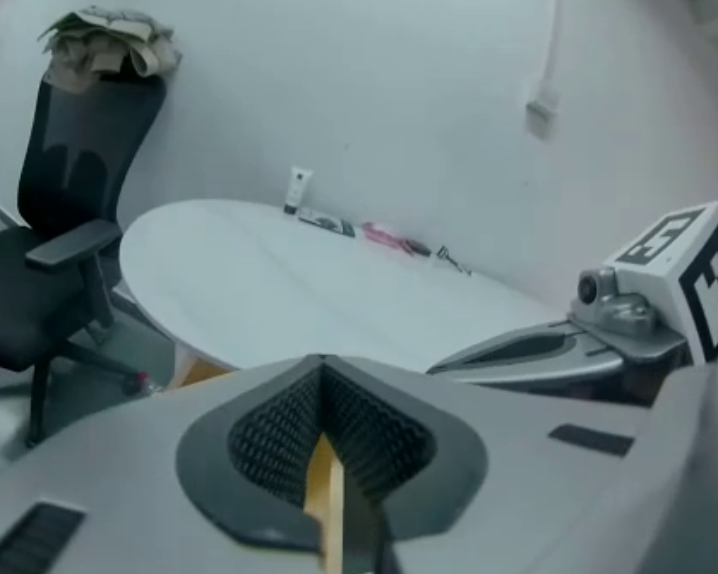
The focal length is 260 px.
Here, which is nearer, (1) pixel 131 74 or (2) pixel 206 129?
(1) pixel 131 74

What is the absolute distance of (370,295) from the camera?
396mm

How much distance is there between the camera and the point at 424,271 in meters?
0.62

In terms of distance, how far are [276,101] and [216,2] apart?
42.3 centimetres

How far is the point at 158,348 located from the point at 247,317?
3.223 ft

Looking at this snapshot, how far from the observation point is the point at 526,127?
0.63m

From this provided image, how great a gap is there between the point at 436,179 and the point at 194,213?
630 mm

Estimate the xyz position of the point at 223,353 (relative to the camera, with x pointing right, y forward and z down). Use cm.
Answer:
(-10.6, 19.2, 5.8)

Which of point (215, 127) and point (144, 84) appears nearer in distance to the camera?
point (144, 84)

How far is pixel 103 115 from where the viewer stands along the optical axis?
39.5 cm

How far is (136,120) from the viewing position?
43.6cm

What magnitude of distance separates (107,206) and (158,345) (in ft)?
2.07

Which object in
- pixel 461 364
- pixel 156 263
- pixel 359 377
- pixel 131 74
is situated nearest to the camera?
pixel 359 377

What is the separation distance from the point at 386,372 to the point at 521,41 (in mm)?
979

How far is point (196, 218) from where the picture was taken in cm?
38.1

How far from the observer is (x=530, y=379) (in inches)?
4.60

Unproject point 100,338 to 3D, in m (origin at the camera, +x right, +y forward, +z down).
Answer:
(-0.889, 0.658, 0.234)

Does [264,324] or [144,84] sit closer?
[264,324]

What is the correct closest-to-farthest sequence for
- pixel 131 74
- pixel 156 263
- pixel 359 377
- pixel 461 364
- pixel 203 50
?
pixel 359 377 < pixel 461 364 < pixel 156 263 < pixel 131 74 < pixel 203 50

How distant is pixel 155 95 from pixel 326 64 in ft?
1.61

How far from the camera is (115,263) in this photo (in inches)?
21.45

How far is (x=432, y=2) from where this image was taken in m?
0.46

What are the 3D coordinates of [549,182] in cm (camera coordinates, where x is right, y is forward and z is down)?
(61.6, 69.9, -29.9)
